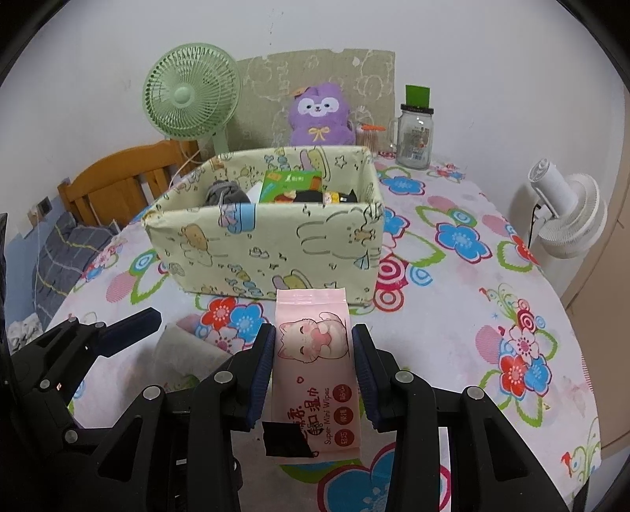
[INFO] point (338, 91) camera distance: 46 cm
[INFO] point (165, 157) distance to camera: 60 cm
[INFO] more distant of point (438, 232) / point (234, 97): point (234, 97)
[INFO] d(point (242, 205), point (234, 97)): 37 cm
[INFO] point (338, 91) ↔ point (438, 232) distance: 43 cm
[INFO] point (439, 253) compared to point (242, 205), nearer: point (242, 205)
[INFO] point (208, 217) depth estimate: 16 cm
